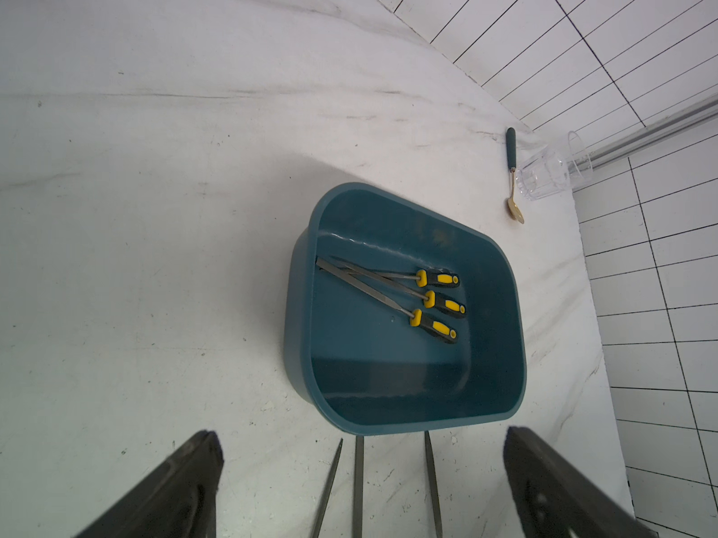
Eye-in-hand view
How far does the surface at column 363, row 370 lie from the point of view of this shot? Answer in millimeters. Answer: 271 mm
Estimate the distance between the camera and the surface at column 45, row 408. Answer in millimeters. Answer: 152 mm
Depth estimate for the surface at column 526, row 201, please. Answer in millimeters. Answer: 562 mm
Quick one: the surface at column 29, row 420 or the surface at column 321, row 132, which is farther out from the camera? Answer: the surface at column 321, row 132
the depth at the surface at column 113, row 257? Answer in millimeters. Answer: 182 mm
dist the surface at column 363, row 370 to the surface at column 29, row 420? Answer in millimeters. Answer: 211 mm
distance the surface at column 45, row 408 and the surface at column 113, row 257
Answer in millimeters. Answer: 81 mm
